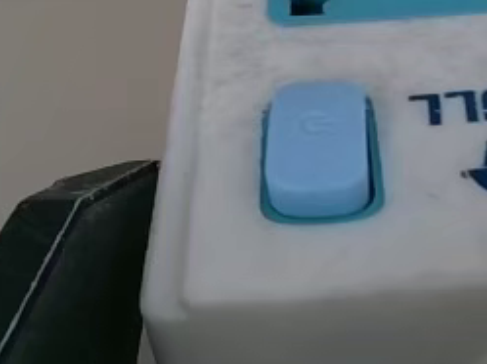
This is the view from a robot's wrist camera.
Determine the vector, in centimetres, from the camera's origin to the power strip, with components along x right, y down, z forward.
=> 0.9, 1.0, 7.5
Give the blue switch's coordinates in the camera frame, in centimetres, with axes x right, y down, z forward.
=> -0.2, 0.7, 7.5
